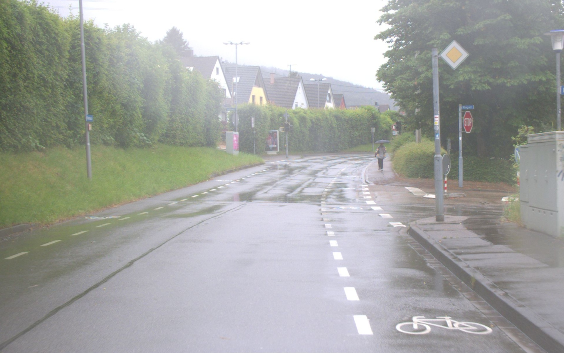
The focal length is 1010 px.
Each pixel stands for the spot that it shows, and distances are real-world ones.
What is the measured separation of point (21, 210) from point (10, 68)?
26.1 ft

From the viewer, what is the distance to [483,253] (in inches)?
524

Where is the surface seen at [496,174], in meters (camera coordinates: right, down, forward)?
(9.25, 0.09, 43.07)

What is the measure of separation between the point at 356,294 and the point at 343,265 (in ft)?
8.83

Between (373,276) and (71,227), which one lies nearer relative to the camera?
(373,276)

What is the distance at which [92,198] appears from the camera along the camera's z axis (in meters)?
26.4

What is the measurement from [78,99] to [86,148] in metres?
1.75

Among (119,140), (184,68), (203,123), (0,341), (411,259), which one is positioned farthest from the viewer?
(203,123)

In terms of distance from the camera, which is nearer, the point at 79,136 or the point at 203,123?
the point at 79,136

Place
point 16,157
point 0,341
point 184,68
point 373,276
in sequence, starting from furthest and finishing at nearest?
point 184,68
point 16,157
point 373,276
point 0,341

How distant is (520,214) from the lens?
19035 millimetres

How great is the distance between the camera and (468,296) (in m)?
10.5

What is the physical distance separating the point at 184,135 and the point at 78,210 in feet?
103

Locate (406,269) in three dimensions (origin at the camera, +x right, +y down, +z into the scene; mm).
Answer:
(1606, 1215, 12777)

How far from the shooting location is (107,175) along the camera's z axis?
31243 mm

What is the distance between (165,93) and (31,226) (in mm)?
29170

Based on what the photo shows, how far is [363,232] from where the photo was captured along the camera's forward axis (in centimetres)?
1797

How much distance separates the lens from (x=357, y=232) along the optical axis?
59.1 feet

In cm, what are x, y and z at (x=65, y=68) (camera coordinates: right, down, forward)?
(-681, -328, 3195)

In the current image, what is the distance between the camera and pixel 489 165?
143 ft

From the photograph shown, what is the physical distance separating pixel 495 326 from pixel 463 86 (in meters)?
35.5

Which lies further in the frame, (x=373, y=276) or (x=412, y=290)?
(x=373, y=276)

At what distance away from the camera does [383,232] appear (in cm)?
1822
